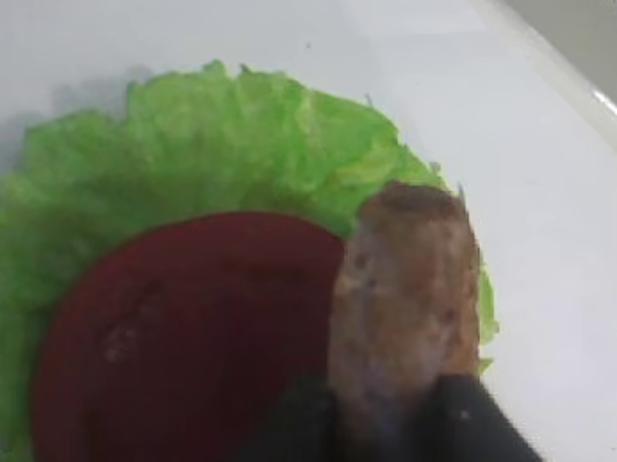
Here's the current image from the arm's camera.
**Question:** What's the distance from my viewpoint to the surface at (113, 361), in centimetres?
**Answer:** Roughly 17.3 cm.

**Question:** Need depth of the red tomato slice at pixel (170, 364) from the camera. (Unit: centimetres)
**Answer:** Roughly 17.6 cm.

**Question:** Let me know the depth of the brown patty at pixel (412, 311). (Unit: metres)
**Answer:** Roughly 0.115 m.

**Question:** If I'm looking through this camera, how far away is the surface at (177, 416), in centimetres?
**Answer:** Roughly 17.6 cm.

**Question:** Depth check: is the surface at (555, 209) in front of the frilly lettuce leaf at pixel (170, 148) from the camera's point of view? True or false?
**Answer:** False.

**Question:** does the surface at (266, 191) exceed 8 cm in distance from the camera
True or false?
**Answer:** True.

